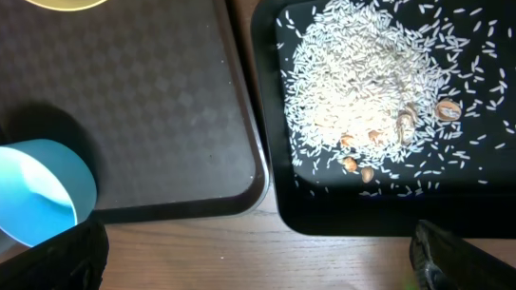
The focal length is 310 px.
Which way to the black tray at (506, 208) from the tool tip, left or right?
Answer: It's right for the black tray at (506, 208).
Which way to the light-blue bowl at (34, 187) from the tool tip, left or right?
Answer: It's left for the light-blue bowl at (34, 187).
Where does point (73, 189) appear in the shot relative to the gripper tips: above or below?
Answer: Point (73, 189) appears above the gripper tips in the shot.
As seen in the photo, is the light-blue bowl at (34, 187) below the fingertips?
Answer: No.
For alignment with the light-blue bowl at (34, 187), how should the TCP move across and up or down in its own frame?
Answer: The gripper should go 25.5 cm left and 13.1 cm down.
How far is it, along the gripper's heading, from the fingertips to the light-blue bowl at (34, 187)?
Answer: 22.2 cm in the pointing direction.
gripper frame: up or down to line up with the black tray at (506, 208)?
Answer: For pointing at the black tray at (506, 208), the required vertical shift in the gripper frame is down.
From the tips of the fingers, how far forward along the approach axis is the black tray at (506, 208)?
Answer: Approx. 12.3 cm.
